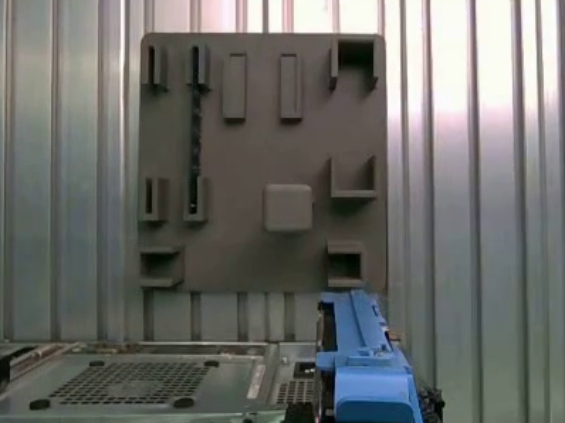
Between the spot at 447,56 and the spot at 149,409, the one lying at greater depth is the spot at 447,56.
Between the spot at 121,88 and the spot at 115,381, the one lying at greater depth is the spot at 121,88.
The spot at 513,162 lies at a distance from the spot at 278,276 of about 222mm.
Along the camera's viewing axis, the spot at 278,276 is 472mm out.
The distance separating the spot at 246,180 and the spot at 149,409 is roughly 207mm.
The distance between the camera and the spot at 513,162 comes out to 465mm.
The spot at 246,180 sits 470mm from the camera.
A string stretched from the spot at 115,381 to the spot at 121,88 would measure 244mm.
